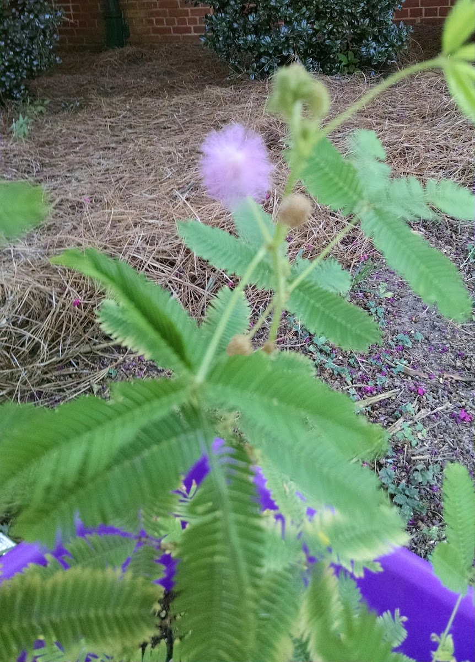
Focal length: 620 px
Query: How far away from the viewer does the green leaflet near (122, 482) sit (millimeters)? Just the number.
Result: 136
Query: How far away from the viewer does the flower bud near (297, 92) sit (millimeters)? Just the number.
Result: 154
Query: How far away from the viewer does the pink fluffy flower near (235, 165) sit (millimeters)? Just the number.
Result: 182
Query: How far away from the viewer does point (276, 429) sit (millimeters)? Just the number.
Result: 143
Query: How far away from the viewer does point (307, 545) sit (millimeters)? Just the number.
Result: 222
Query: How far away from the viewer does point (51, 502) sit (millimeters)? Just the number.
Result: 134
